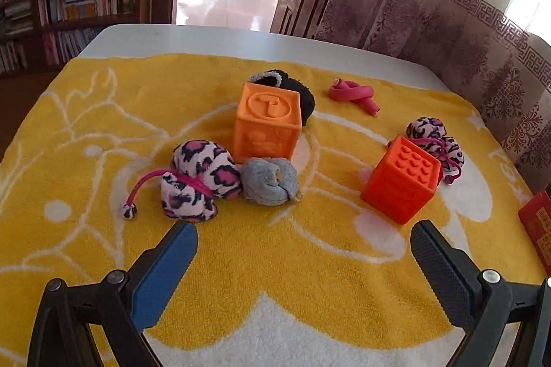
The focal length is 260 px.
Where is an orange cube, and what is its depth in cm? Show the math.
Location: (268, 124)
Edge pixels: (235, 121), (301, 130)
Size in the image = sqrt((301 - 235)**2 + (130 - 121)**2) = 67 px
Real size ~ 5.4 cm
Depth = focal length * real size / size in the image = 260 * 5.4 / 67 = 21.0 cm
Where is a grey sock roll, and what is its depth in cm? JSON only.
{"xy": [270, 180], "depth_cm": 17.5}
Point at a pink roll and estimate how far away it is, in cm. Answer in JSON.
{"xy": [352, 94], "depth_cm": 34.0}
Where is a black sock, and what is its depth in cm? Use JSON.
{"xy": [307, 101], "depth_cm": 26.8}
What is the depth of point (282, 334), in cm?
13.7
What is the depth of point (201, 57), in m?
0.340
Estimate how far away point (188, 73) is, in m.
0.305
